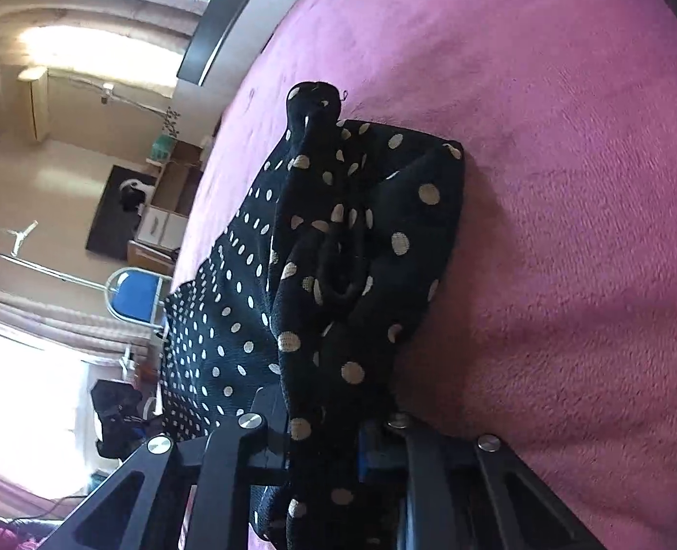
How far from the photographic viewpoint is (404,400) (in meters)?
0.11

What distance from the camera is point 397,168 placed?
12.1 cm

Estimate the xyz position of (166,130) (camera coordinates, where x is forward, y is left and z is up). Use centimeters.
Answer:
(184.2, 128.6, 113.1)

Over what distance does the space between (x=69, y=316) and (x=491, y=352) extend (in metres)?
2.37

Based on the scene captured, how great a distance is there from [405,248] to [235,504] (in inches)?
3.74

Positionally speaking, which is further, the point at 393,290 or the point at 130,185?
the point at 130,185

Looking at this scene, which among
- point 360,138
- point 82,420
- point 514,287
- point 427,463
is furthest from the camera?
point 82,420

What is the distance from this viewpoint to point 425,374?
0.11m

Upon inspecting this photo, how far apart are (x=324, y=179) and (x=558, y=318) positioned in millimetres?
102

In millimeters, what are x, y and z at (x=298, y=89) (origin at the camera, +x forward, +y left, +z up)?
(137, 19, 98)

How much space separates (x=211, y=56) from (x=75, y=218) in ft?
5.54

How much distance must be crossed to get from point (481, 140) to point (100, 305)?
2.40 m

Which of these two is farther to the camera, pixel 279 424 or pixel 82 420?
pixel 82 420

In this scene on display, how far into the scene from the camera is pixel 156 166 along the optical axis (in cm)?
206.6

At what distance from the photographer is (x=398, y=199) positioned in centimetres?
11.2

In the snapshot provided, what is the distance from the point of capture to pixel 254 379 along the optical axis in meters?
0.17

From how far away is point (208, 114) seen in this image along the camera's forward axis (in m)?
1.74

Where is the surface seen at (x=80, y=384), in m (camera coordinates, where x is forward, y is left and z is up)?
(1.471, 1.861, -0.773)

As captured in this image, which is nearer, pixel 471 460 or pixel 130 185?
pixel 471 460

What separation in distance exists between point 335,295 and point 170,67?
2.18 metres

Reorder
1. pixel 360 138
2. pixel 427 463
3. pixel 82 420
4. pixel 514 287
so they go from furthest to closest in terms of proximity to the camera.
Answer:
pixel 82 420 → pixel 360 138 → pixel 514 287 → pixel 427 463

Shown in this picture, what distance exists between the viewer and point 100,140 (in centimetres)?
180.5

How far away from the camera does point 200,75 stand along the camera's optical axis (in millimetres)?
1435
